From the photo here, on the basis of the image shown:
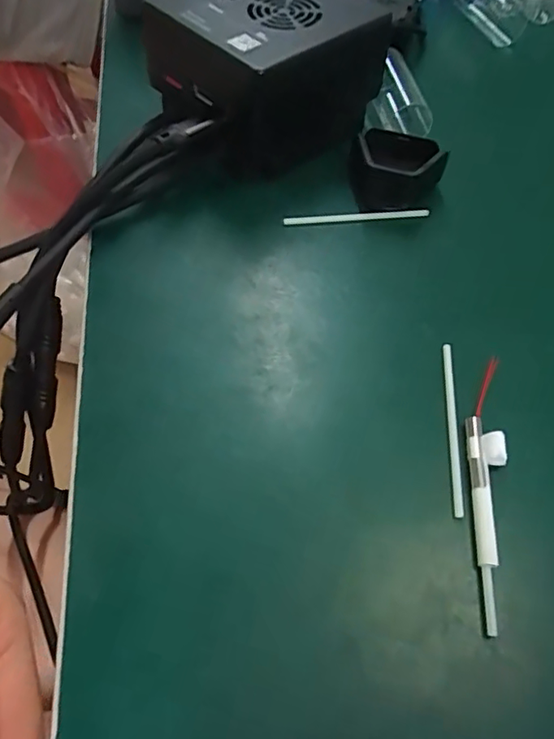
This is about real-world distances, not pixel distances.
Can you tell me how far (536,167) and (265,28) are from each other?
309 millimetres

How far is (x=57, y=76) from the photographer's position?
0.82 m

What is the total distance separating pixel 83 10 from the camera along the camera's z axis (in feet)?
2.36

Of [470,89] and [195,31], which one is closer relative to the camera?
[195,31]

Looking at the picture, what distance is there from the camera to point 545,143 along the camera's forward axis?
1.347 feet

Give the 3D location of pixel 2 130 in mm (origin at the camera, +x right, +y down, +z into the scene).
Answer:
(-345, -300, 690)

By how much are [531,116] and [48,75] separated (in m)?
0.72

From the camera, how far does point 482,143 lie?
416mm

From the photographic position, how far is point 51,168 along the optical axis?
887 mm

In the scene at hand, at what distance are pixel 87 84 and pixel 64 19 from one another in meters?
0.08

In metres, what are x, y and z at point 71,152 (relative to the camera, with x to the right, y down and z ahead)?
(-0.322, -0.341, 0.862)

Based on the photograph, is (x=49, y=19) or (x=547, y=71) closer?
(x=547, y=71)

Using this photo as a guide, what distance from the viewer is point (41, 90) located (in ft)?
2.66

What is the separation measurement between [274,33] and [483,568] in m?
0.20

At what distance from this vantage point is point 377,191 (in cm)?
23.3

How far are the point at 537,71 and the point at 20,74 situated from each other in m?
0.74

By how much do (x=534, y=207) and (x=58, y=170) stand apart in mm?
732

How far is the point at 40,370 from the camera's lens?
0.754 ft

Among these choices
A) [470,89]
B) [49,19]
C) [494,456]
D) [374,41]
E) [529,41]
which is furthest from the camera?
[49,19]

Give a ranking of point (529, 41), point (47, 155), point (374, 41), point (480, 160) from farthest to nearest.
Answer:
point (47, 155) → point (480, 160) → point (529, 41) → point (374, 41)

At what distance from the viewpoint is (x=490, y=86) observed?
0.36m

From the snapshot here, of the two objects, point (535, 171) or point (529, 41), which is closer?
point (529, 41)

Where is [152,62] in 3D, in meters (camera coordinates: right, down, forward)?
(-0.054, -0.132, 0.236)
